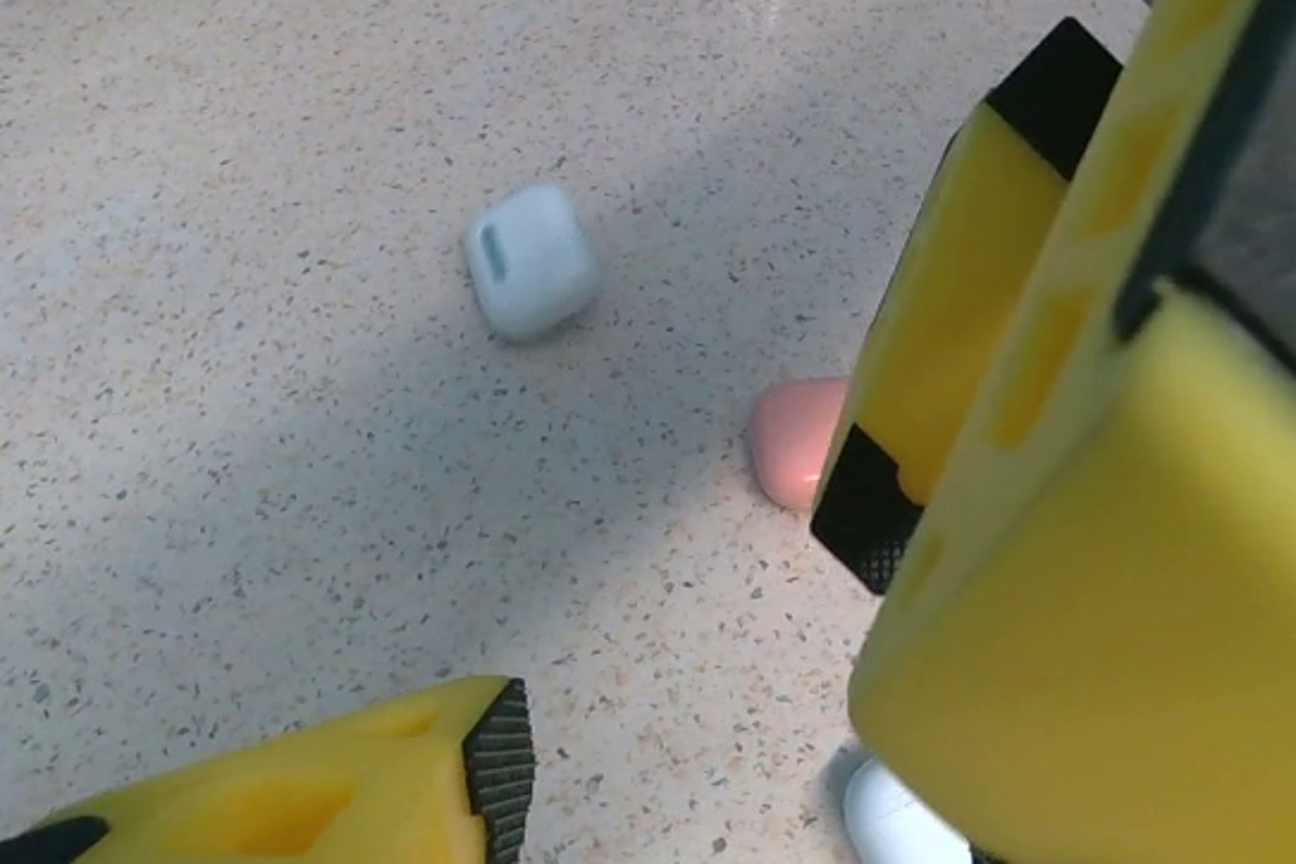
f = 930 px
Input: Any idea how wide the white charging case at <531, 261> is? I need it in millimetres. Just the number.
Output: 46
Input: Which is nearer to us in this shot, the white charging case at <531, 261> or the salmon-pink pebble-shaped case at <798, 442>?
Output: salmon-pink pebble-shaped case
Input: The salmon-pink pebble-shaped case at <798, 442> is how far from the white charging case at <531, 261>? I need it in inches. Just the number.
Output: 4.9
